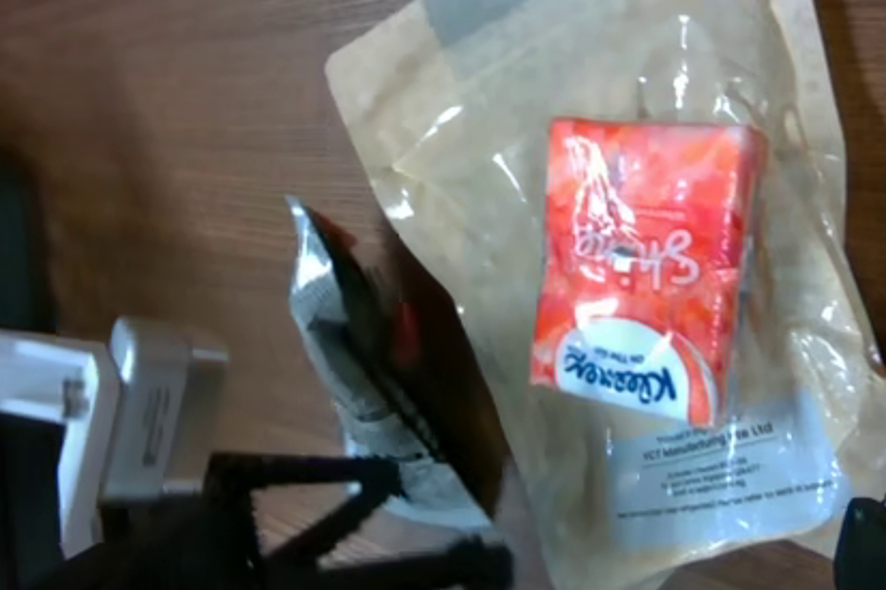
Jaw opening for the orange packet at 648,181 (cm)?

about 5.3 centimeters

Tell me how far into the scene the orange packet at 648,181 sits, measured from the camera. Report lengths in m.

about 0.179 meters

